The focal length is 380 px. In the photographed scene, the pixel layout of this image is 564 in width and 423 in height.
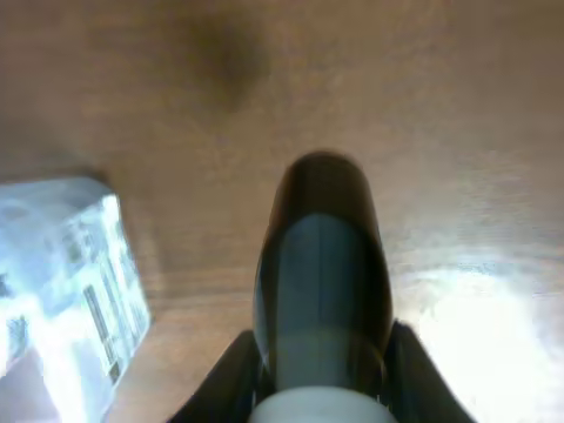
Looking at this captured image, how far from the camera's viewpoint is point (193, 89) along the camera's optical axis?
0.22 meters

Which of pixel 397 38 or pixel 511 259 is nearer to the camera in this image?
pixel 397 38

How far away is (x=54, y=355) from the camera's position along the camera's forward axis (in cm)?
16.2

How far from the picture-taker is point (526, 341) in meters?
0.26

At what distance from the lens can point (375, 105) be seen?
21.3cm

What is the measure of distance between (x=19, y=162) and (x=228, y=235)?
0.430ft

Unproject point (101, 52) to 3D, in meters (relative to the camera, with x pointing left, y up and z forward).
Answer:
(0.098, 0.087, 0.212)

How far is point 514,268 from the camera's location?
0.790ft

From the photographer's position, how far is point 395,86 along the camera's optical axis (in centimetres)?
20.9

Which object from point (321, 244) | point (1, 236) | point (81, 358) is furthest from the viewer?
point (81, 358)

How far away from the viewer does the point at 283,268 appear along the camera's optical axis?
0.295 ft

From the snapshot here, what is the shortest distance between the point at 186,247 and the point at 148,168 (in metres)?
0.05

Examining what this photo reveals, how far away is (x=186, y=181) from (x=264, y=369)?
6.88 inches

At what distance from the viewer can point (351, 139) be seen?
220mm

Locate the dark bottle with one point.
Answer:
[324, 235]

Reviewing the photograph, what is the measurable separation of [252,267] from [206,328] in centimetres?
5.7

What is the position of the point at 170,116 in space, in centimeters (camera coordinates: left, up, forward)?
(6.3, 5.4, 22.1)

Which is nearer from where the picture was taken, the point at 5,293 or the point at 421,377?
the point at 421,377
